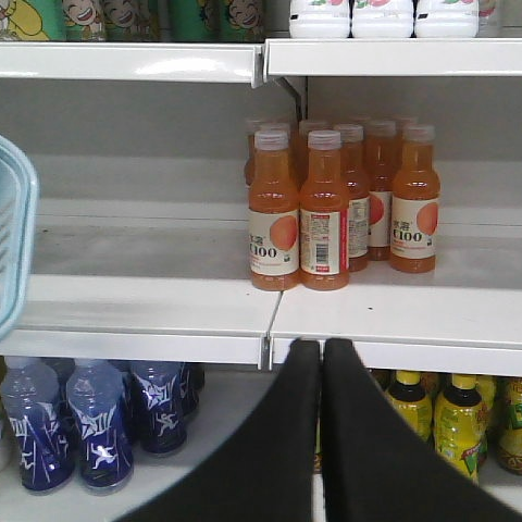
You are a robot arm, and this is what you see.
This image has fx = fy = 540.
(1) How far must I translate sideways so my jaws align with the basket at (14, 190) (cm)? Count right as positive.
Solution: -23
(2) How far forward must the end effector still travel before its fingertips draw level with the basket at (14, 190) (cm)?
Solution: 30
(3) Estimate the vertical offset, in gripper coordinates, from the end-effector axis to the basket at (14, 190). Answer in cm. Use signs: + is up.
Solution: -4
